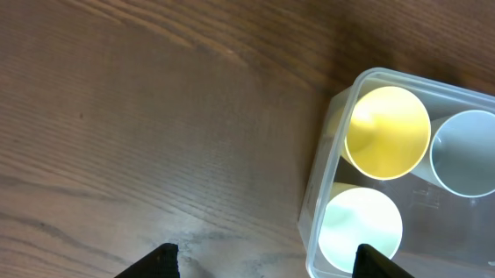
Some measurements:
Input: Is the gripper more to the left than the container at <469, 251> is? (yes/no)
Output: yes
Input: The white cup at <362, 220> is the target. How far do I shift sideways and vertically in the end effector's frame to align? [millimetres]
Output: 88 mm right; 86 mm down
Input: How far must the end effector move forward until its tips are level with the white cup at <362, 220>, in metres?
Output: 0.129 m
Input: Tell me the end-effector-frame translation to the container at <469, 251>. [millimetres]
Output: 259 mm right; 188 mm down; 196 mm forward
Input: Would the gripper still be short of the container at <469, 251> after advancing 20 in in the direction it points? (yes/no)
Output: no
